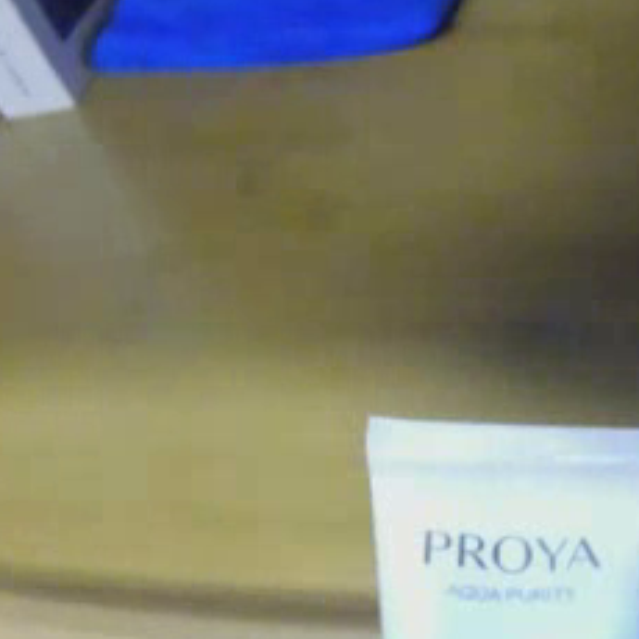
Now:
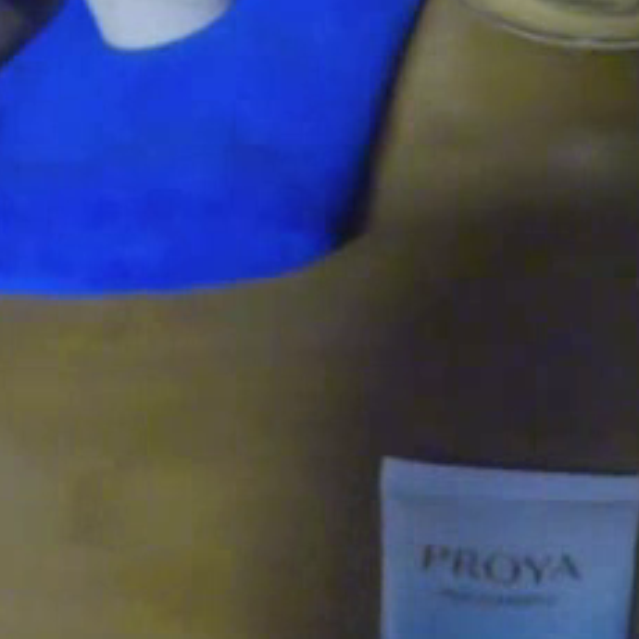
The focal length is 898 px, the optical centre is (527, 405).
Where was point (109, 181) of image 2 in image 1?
out of view
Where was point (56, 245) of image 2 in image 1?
[242, 37]
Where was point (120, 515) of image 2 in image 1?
[279, 180]
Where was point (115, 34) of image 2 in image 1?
out of view
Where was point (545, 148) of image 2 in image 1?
out of view
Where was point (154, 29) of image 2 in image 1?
out of view
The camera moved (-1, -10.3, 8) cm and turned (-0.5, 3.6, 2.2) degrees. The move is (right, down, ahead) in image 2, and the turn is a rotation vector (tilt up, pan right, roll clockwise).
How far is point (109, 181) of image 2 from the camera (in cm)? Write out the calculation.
Same point in image 1: out of view, so can't triangulate
Depth ≈ 19.2 cm
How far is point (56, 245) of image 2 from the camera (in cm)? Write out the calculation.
Same point in image 1: (242, 37)
Lens distortion: too large to triangulate
Depth ≈ 19.3 cm
